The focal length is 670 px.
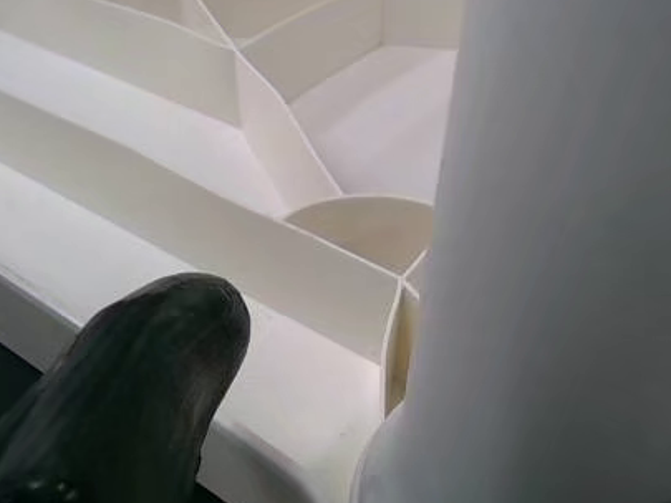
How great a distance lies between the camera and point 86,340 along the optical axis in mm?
73

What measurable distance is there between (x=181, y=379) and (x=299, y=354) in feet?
0.181

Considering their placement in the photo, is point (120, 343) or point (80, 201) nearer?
point (120, 343)

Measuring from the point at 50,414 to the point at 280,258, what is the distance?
2.94 inches

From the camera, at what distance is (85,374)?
0.067 metres

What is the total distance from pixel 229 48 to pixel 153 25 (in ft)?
0.099

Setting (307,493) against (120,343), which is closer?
(120,343)

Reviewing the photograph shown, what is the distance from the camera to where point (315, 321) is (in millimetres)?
132

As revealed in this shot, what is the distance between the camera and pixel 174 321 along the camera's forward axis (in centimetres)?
7.7

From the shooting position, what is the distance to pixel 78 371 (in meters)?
0.068

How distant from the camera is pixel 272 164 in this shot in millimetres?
180

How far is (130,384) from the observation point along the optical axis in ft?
0.220

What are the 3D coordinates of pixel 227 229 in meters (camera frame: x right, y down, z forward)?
(-0.022, -0.005, 0.141)

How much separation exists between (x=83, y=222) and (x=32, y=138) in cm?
2.9

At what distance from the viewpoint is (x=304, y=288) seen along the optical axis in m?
0.132

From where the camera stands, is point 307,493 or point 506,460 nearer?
point 506,460

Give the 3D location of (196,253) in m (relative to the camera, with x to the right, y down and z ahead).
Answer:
(-0.030, 0.000, 0.147)

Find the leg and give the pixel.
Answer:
[663,171]
